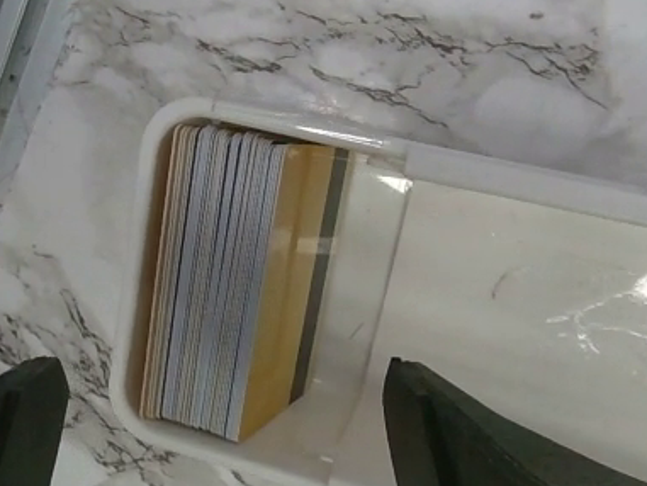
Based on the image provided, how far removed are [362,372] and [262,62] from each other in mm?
111

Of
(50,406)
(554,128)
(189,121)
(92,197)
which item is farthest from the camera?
(92,197)

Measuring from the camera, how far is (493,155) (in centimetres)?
22.0

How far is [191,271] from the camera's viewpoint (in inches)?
7.12

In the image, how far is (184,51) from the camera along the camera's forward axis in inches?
9.15

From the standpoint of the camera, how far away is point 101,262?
0.813 ft

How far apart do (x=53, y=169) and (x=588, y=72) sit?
18.7 cm

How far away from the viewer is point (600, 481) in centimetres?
8.2

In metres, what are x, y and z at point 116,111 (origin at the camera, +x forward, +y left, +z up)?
(0.239, 0.076, 0.048)

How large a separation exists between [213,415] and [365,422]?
60 mm

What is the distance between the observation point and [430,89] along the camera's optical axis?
22.0cm

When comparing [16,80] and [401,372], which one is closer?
[401,372]

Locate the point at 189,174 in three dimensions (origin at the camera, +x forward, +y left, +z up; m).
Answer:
(0.176, 0.036, 0.018)

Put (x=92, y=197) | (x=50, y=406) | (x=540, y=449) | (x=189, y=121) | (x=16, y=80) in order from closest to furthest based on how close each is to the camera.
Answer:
(x=540, y=449)
(x=50, y=406)
(x=189, y=121)
(x=92, y=197)
(x=16, y=80)

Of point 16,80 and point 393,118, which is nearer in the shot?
point 393,118

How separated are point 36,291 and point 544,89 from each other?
7.76 inches

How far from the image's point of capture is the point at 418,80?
0.724 feet

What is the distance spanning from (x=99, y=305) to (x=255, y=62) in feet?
0.355

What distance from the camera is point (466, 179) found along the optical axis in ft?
0.523

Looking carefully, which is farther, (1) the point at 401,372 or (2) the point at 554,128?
(2) the point at 554,128

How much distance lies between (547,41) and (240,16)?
0.098 meters

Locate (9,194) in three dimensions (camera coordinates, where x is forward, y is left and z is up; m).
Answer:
(0.252, 0.123, 0.019)

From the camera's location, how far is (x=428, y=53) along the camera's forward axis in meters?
0.219
